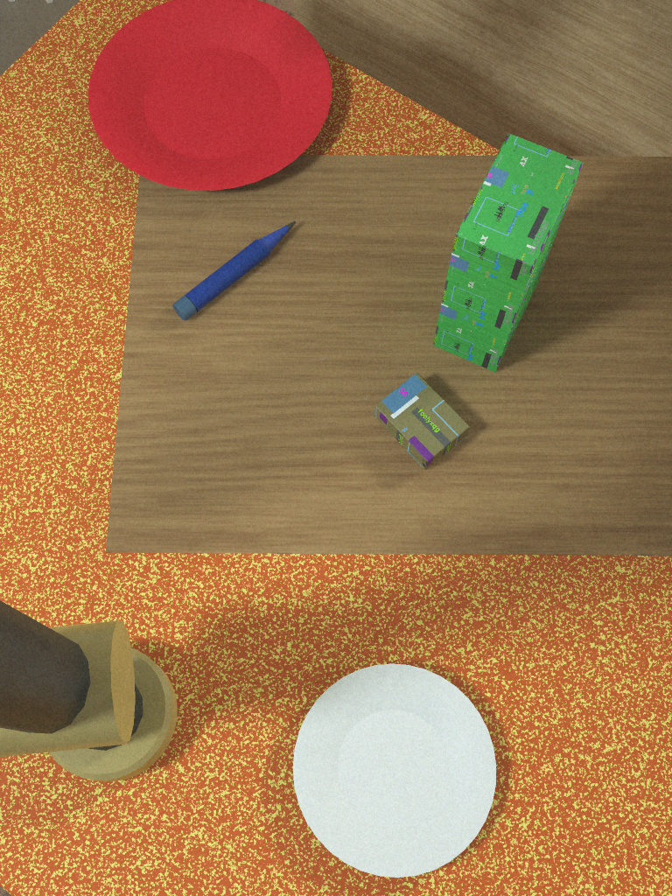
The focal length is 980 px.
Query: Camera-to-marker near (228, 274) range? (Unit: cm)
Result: 86.9 cm, roughly.
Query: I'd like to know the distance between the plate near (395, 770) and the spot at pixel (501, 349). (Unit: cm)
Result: About 34.4 cm.
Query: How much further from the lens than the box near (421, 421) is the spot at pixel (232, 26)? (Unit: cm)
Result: About 16.1 cm further away.
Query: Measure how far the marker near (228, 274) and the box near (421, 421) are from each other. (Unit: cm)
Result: The distance is about 21.8 cm.
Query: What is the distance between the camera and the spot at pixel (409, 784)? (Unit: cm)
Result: Roughly 73.1 cm.
